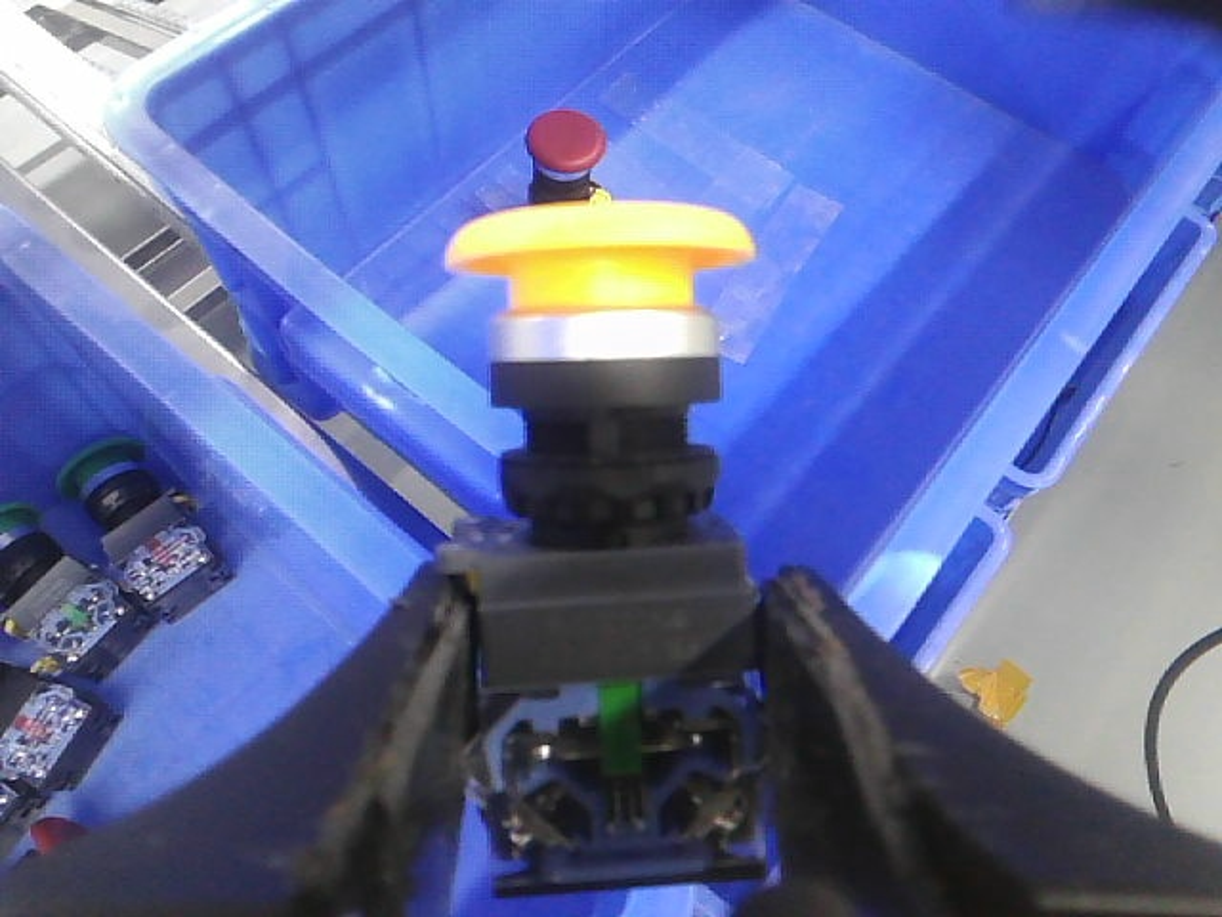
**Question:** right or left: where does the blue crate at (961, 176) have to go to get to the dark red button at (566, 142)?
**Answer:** Left.

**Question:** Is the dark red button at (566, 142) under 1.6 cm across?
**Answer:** No.

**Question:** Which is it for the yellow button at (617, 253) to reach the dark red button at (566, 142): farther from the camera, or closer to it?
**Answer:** Farther.

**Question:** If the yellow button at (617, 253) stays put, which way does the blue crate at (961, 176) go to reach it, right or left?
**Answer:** Left.

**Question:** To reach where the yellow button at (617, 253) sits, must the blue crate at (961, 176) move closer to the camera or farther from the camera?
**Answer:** Closer.

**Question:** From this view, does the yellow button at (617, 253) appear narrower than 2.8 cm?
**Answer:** Yes.

